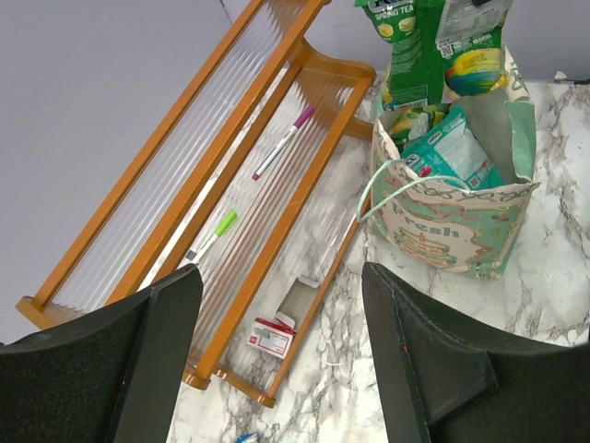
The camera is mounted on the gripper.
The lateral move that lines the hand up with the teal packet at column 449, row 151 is 8 inches to the right.
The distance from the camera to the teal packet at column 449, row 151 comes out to 18 inches.
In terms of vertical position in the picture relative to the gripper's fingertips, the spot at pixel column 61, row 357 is further down.
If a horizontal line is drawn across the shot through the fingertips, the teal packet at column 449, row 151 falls above it.
